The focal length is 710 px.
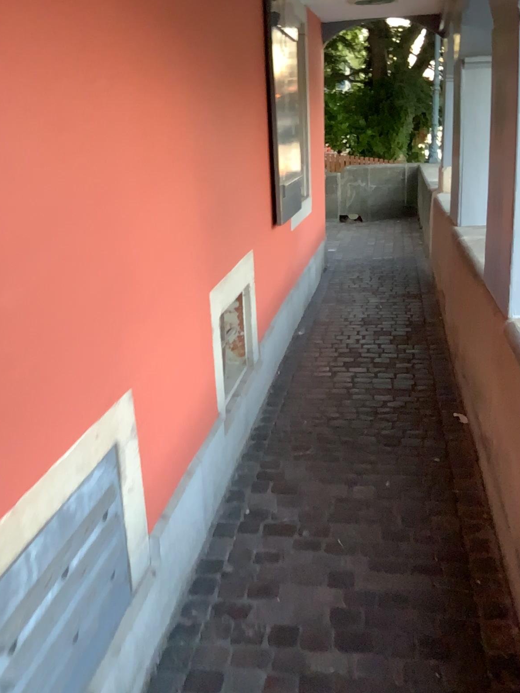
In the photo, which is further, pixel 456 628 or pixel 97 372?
pixel 456 628

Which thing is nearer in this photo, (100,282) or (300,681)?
(100,282)

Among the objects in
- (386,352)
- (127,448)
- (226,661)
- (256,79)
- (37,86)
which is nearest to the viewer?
(37,86)

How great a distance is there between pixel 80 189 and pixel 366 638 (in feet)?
4.60

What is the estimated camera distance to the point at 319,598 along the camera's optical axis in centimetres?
214

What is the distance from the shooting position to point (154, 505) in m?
1.99

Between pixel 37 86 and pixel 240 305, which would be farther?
pixel 240 305

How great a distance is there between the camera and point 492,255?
236cm

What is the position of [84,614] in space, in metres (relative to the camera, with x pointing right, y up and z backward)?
(-0.38, -0.58, -1.52)

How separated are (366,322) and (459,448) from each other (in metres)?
2.05

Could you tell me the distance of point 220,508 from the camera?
2676 millimetres

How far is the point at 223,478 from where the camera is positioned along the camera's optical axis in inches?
110

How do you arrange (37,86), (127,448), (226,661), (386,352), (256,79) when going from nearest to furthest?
(37,86) → (127,448) → (226,661) → (256,79) → (386,352)

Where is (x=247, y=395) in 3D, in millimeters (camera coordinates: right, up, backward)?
(-63, -238, -3449)

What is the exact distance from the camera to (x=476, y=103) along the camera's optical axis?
13.4 ft

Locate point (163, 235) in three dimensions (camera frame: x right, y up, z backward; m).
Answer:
(-0.29, 0.33, -2.12)

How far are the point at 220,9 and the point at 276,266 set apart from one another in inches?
69.2

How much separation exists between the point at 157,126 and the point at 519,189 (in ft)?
3.65

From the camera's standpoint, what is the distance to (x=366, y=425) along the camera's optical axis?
3.37 metres

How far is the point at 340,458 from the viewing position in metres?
3.05

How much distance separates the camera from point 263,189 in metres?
3.94

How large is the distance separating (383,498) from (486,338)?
73 cm

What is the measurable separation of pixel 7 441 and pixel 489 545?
1.73 meters
